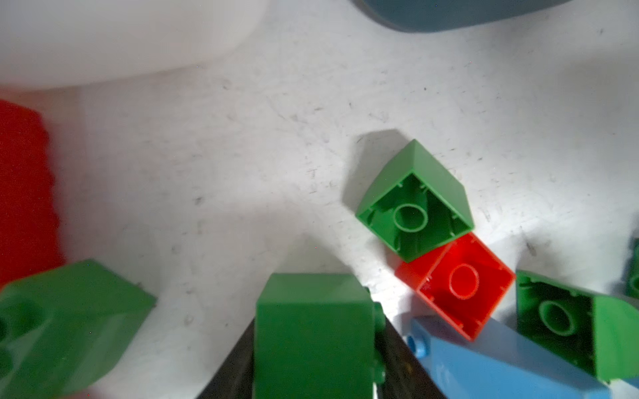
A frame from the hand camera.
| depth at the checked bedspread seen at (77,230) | checked bedspread not found |
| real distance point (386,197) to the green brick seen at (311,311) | 5.2 cm |
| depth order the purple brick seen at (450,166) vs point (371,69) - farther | not visible |
